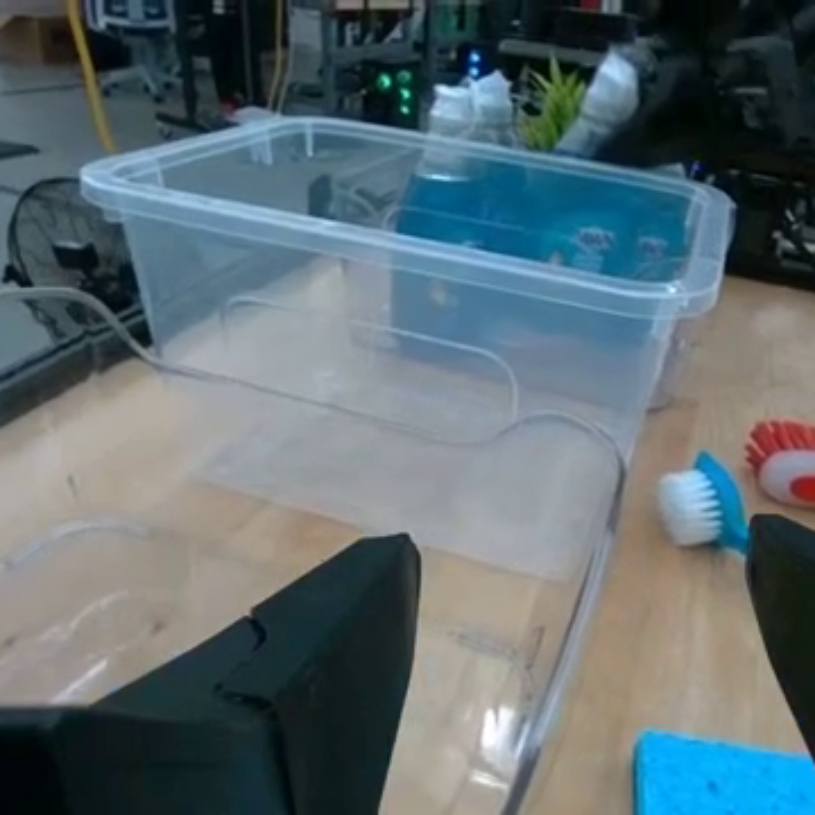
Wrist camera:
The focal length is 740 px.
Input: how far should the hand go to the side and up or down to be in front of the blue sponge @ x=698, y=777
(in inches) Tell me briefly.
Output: Slide 2 inches right and 5 inches down.
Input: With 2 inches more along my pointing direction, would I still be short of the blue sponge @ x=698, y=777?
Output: yep
